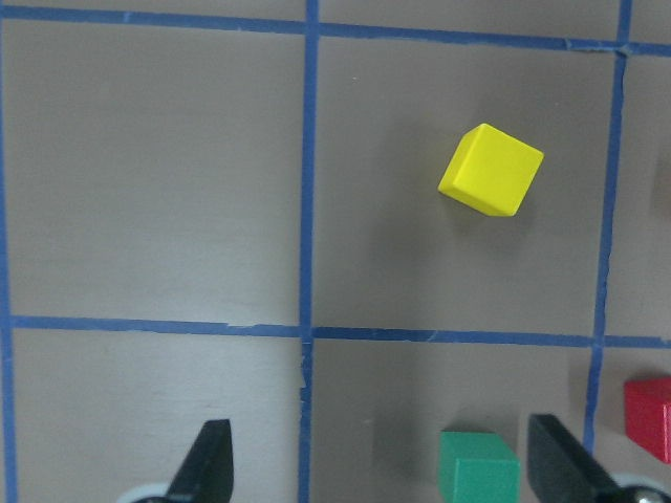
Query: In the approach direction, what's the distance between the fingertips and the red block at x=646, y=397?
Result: 214 mm
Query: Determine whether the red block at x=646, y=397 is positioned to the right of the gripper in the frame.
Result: yes
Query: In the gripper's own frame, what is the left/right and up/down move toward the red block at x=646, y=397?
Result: right by 228 mm, down by 80 mm
